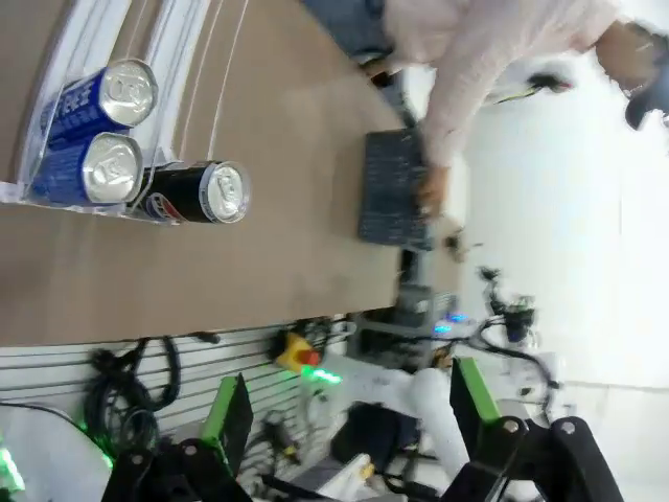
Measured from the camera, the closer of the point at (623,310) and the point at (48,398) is the point at (48,398).
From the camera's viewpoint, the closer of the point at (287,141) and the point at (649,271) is the point at (287,141).
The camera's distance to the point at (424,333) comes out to 253 cm.
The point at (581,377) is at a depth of 335 cm.
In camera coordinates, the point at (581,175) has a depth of 361 cm.
